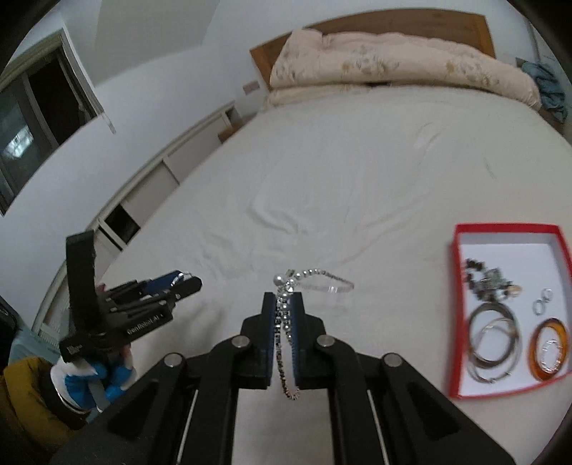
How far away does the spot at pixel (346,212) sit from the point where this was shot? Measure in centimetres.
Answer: 35.7
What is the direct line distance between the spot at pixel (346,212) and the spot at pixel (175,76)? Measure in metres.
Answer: 1.802
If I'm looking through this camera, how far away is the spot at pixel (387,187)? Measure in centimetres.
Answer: 35.8
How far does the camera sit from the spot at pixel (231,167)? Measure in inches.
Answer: 29.1
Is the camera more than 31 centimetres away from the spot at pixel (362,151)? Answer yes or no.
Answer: yes
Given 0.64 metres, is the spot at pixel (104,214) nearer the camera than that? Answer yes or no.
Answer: no
